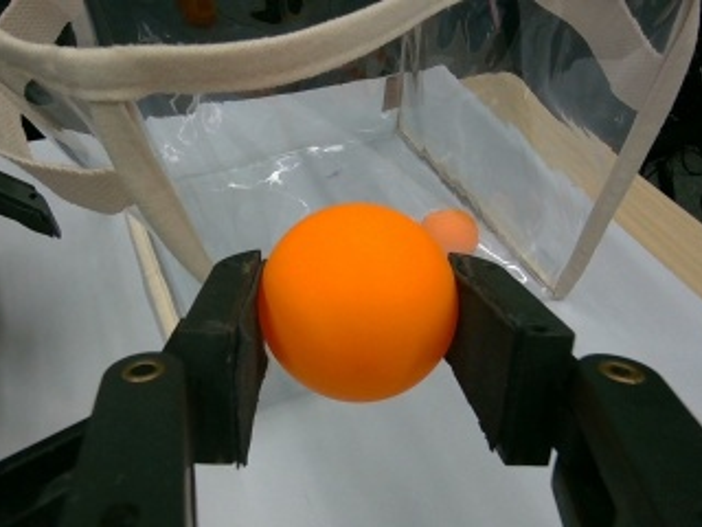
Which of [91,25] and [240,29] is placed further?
[240,29]

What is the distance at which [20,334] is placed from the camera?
0.266 meters

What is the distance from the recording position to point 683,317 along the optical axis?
1.081 feet

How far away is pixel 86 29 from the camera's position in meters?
0.230

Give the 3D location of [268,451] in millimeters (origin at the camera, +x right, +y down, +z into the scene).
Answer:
(-43, 97, 242)

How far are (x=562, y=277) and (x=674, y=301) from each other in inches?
3.49

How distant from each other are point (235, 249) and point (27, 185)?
141mm

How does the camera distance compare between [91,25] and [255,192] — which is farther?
[255,192]

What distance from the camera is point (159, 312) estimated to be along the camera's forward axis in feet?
0.922

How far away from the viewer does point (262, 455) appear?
240mm

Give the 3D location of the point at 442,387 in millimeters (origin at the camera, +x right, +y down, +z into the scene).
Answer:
(51, 71, 276)

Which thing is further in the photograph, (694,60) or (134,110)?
(694,60)

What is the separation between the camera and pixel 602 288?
13.30 inches

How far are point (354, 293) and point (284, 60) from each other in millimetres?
62

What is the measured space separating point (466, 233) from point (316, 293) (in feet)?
0.824

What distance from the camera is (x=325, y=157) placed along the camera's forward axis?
400 millimetres

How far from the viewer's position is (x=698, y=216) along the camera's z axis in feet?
4.570
